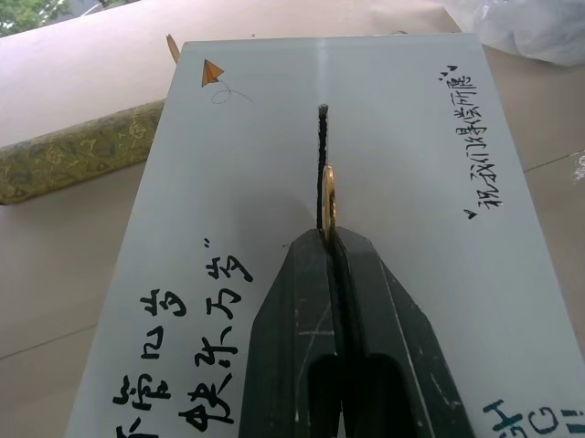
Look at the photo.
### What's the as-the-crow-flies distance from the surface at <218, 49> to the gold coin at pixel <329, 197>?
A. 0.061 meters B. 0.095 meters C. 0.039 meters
B

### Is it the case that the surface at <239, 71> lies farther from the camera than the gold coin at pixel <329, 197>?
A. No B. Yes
B

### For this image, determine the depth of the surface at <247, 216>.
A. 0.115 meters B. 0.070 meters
A

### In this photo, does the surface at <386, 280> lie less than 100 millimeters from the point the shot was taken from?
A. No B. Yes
B

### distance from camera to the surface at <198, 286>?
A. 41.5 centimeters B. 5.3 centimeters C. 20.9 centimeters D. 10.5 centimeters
D

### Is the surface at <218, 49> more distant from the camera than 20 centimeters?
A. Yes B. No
B

